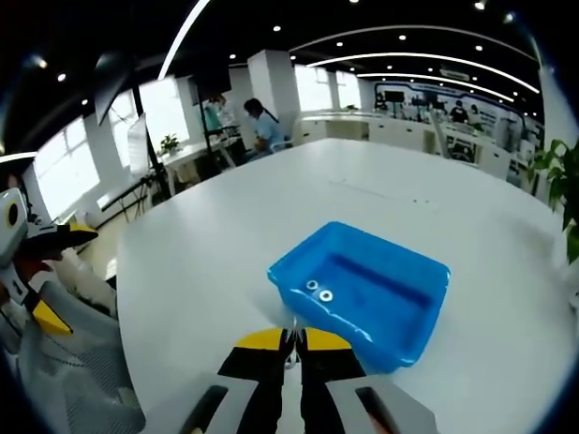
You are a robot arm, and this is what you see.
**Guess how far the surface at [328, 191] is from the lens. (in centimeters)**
47.3 centimeters

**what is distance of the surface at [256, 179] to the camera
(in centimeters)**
62.6 centimeters

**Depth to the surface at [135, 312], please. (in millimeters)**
219 millimeters

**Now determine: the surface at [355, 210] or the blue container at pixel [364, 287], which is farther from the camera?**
The surface at [355, 210]

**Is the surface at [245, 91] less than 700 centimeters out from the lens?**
Yes

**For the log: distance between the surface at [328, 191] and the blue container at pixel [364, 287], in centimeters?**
29.1 centimeters

